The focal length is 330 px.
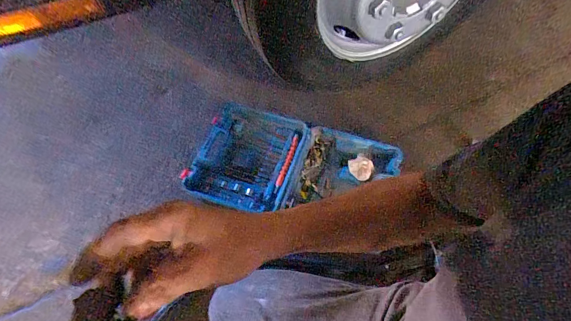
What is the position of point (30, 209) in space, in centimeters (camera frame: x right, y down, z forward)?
(-61.9, 11.9, 79.6)

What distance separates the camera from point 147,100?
84.1cm

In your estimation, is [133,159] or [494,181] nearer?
[494,181]

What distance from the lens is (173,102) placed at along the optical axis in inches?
32.83

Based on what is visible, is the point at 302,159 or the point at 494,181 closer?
the point at 494,181

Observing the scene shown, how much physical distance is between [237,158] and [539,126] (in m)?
0.666

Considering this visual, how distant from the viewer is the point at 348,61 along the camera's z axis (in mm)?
881

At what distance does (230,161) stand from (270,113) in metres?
0.170

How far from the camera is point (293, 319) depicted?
501 mm

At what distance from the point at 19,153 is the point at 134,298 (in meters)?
0.855

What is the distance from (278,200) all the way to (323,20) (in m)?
0.426

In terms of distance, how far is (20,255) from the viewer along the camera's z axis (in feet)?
2.461

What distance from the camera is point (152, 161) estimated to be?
0.830 m

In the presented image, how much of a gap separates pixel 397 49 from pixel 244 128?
1.510 ft

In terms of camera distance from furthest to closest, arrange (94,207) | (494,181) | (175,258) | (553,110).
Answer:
(94,207), (494,181), (553,110), (175,258)

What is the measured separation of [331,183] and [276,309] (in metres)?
0.378

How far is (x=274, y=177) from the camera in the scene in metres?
0.830

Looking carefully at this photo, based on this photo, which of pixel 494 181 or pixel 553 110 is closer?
pixel 553 110

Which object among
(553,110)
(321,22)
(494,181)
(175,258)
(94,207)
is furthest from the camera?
(94,207)

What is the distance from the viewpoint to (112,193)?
2.680 ft

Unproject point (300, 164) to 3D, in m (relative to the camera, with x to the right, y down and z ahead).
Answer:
(0.039, 0.009, 0.831)

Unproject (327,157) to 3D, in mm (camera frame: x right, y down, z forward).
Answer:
(109, -8, 859)

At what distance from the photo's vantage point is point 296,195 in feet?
2.578
